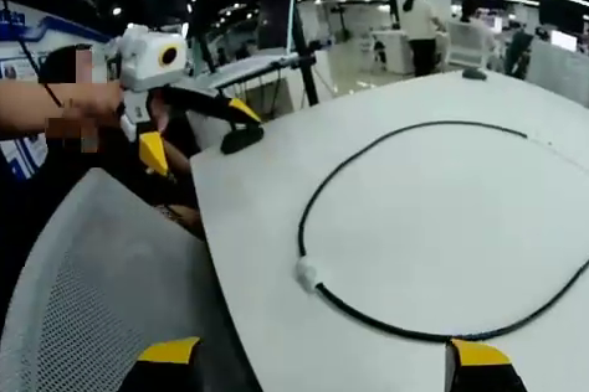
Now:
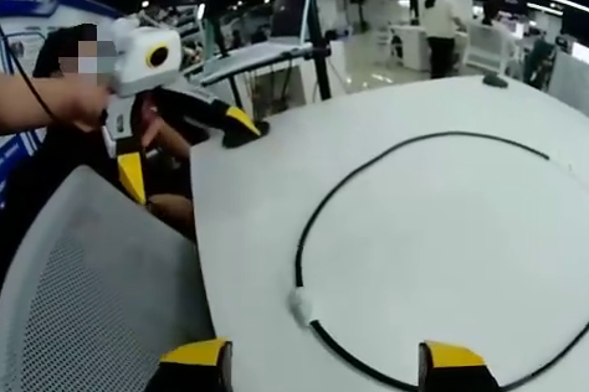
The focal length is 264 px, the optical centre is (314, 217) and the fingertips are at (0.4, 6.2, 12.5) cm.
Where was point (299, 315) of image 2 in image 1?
[305, 281]
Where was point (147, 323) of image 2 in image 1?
[162, 312]
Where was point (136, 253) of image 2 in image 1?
[148, 252]
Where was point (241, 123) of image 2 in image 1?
[244, 113]
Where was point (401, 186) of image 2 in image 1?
[391, 170]
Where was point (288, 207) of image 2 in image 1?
[287, 196]
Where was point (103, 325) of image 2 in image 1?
[120, 315]
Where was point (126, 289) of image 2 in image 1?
[141, 282]
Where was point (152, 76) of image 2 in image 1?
[162, 74]
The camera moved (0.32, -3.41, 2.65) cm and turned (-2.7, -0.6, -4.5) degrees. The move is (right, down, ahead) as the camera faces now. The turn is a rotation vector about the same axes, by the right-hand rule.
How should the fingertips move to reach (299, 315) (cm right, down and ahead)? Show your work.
Same point in image 1: (305, 281)
Lens distortion: small
Without the rotation = (305, 281) rotated by (2.7, 0.6, 4.5) degrees = (303, 267)
Shift in y = 267 - 315 = -48 px
Pixels from centre = 267 - 217 = 50 px
Depth = (focal length · move down - pixels from centre · move ahead) / shift = (264 · (-3.41) - 50 · 2.65) / (-48) = (-900.24 - 132.5) / (-48) = -1032.74 / (-48) = 21.5 cm
Right of the camera ≈ -1.3 cm
Down from the camera ≈ 8.4 cm
From the fingertips = (right, down, depth) - fingertips = (-1.3, 8.4, 21.5) - (0.4, 6.2, 12.5) = (-1.7, 2.2, 9.0) cm
Between the fingers? no
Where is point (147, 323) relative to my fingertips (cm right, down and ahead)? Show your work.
Same point in image 1: (162, 312)
Lens distortion: too large to triangulate
Depth ≈ 20.1 cm
Right of the camera ≈ -16.1 cm
Down from the camera ≈ 10.2 cm
From the fingertips = (right, down, depth) - fingertips = (-16.1, 10.2, 20.1) - (0.4, 6.2, 12.5) = (-16.5, 4.0, 7.6) cm
Between the fingers? no
